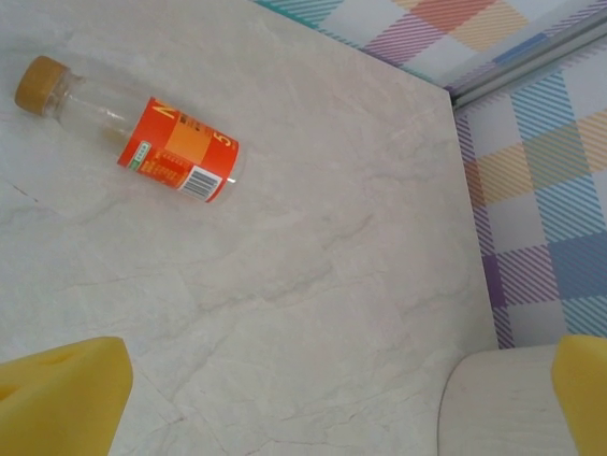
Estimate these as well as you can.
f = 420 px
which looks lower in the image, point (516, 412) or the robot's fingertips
point (516, 412)
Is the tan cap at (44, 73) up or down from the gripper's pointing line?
up
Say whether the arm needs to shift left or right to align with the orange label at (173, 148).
left
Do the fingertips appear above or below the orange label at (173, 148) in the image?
below
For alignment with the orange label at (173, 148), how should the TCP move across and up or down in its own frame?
121 mm to the left, 30 mm down
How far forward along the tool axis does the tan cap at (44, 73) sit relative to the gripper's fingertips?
223 mm
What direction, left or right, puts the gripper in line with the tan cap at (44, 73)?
left
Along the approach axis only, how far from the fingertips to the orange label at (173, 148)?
226 mm
